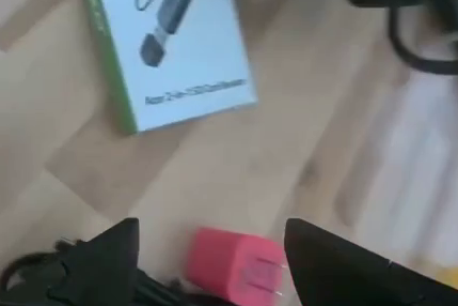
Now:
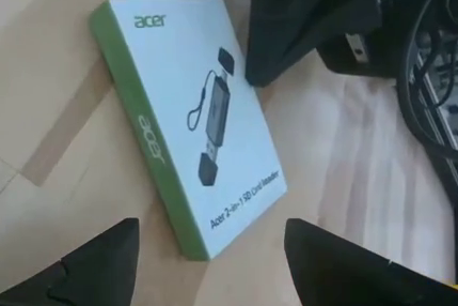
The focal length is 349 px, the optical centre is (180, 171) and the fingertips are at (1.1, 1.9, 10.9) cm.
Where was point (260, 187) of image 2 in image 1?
[218, 88]
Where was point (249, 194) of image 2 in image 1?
[201, 89]
